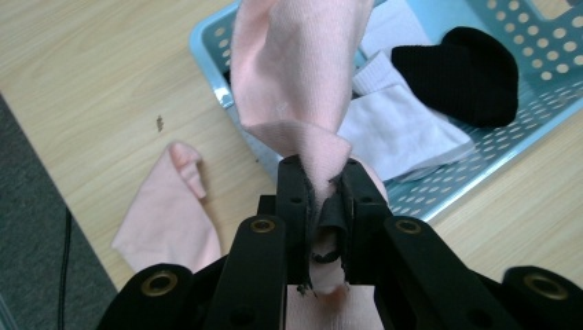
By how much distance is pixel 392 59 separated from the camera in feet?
0.907

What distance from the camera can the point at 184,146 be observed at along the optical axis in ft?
0.939

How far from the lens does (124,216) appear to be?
26.8 cm

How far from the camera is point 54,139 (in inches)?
11.17

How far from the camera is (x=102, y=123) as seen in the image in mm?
288

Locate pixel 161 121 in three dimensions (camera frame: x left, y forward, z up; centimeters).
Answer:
(12.7, 29.1, 4.3)

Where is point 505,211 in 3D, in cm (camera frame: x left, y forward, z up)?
(-21.7, 30.0, -4.6)

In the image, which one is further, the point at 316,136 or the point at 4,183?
the point at 4,183

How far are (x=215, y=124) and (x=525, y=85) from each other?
12.74 inches

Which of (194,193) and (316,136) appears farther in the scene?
(194,193)

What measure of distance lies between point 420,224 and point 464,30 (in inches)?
11.97

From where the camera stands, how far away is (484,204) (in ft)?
0.983

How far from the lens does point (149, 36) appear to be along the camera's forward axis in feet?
0.985

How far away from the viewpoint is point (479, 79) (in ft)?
0.962

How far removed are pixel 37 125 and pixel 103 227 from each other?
0.388 ft

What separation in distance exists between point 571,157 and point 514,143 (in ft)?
0.499

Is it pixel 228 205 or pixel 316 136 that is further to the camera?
pixel 228 205
